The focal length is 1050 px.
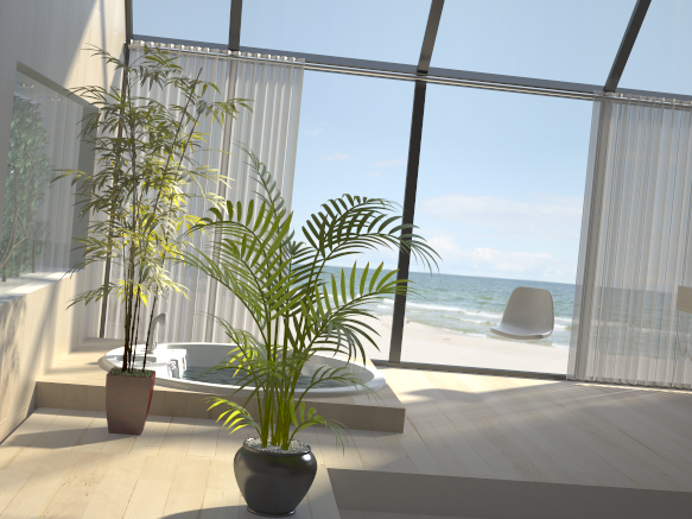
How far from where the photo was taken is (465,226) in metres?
17.8

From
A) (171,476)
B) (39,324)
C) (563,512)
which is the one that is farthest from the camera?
(39,324)

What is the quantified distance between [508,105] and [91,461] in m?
14.3

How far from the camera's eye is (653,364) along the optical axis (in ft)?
24.9

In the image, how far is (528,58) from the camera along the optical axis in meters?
17.6

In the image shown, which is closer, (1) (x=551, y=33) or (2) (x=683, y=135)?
(2) (x=683, y=135)

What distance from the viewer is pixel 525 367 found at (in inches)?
700

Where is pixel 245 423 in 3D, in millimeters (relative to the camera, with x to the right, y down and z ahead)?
(-350, 570, 3690)

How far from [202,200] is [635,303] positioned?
3163 millimetres

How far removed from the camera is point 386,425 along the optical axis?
5318 millimetres

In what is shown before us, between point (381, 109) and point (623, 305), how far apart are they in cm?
1063

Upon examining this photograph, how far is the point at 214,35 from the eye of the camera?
17.1 m

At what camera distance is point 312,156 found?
17.6 metres

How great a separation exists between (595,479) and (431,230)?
13175 mm

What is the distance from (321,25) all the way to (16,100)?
44.6 ft

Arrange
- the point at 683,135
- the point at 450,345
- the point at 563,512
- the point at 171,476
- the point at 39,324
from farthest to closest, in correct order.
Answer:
the point at 450,345, the point at 683,135, the point at 39,324, the point at 563,512, the point at 171,476

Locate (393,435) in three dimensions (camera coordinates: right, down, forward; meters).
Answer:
(0.24, 0.87, 5.26)

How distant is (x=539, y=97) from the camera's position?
692 inches

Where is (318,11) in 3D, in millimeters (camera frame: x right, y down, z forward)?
(-455, -4159, 17491)

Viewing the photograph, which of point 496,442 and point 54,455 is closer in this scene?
point 54,455

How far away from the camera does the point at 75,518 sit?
3.52m

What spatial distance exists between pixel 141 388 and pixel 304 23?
13519mm
